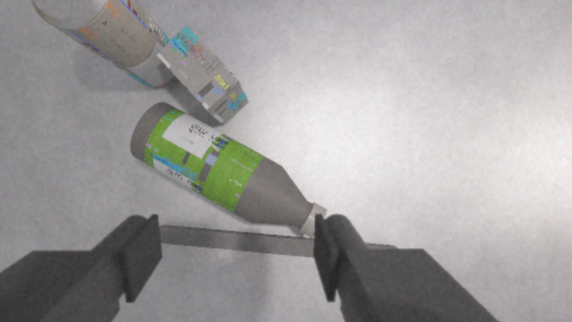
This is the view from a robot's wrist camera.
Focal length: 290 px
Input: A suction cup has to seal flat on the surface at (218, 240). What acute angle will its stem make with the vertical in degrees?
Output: 0
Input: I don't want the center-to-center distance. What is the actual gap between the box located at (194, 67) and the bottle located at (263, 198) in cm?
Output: 0.9
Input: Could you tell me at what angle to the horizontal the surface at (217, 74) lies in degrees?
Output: 0
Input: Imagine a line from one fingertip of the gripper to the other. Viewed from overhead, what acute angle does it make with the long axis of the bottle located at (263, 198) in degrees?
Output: 29
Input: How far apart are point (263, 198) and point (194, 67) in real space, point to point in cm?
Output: 12.0
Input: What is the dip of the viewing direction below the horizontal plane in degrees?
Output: 87
